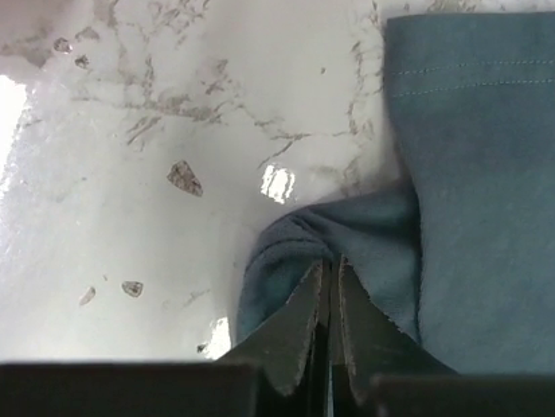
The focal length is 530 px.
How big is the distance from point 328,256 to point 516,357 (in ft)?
0.269

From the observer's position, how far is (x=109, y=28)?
13.3 cm

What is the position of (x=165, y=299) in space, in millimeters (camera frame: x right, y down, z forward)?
(-31, 26, 153)

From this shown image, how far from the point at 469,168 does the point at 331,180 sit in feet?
0.143

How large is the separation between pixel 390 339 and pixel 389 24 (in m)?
0.098

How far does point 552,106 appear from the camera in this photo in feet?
0.531

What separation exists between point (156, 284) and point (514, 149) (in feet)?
0.380

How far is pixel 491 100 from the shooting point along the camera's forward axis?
15.8 centimetres

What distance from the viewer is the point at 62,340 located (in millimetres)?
148

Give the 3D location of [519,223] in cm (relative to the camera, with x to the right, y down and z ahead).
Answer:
(7.9, 0.5, 16.5)

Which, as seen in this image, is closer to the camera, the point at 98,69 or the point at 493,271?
the point at 98,69

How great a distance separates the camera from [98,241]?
14.5 cm

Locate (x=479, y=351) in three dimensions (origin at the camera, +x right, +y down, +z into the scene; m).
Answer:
(0.069, 0.049, 0.173)

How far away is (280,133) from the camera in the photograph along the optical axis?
14.9 centimetres

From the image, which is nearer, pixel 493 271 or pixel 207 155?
pixel 207 155

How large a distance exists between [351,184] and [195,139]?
48 mm

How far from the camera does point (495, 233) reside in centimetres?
16.4

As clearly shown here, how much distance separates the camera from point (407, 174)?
163 mm

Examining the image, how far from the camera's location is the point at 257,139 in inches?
5.84

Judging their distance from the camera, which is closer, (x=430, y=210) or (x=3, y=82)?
(x=3, y=82)
